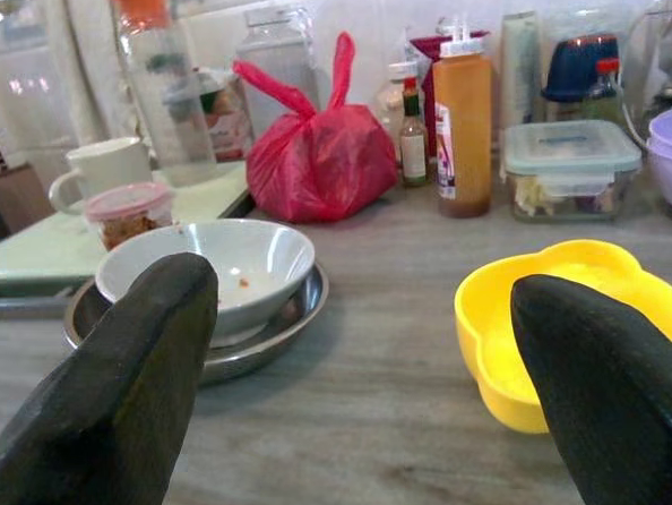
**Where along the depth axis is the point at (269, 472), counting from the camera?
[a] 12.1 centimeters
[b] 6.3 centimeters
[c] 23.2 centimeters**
c

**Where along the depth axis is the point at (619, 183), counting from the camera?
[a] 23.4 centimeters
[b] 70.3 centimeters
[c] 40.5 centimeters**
c

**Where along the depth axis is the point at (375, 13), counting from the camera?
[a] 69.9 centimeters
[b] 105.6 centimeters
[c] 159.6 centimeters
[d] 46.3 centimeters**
a

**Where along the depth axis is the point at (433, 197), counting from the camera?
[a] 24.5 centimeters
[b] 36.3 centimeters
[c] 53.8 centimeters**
c

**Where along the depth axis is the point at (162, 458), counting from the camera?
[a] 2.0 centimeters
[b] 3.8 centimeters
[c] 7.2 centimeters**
c

